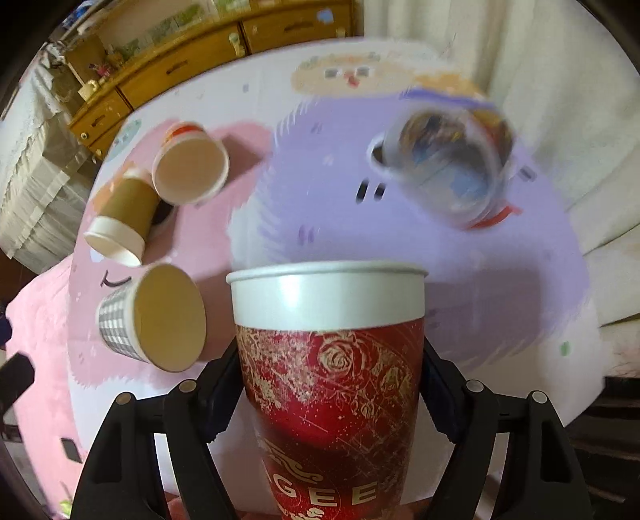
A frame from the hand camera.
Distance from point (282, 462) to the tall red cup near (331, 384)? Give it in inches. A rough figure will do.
approx. 2 inches
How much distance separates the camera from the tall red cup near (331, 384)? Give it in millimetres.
approx. 71 millimetres
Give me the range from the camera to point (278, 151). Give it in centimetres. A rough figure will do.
approx. 23 centimetres
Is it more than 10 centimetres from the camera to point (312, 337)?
no
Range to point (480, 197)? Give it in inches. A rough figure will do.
approx. 6 inches
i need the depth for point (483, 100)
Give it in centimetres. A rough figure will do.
approx. 25 centimetres
